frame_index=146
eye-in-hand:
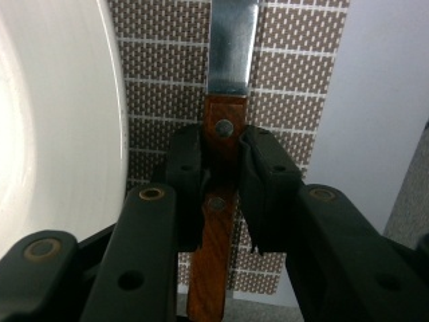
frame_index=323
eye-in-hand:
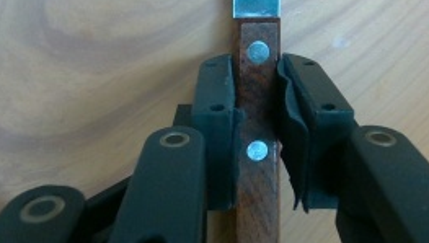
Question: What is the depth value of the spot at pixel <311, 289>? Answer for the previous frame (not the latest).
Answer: Depth: 7.0 cm.

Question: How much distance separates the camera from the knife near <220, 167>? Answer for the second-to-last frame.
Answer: That's 9.5 cm.

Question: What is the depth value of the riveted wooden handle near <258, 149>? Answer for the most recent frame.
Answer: Somewhere near 9.5 cm.

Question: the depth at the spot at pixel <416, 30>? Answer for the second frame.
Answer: Looks like 12.2 cm.

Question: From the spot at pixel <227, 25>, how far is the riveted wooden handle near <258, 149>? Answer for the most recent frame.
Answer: Close to 3.6 cm.

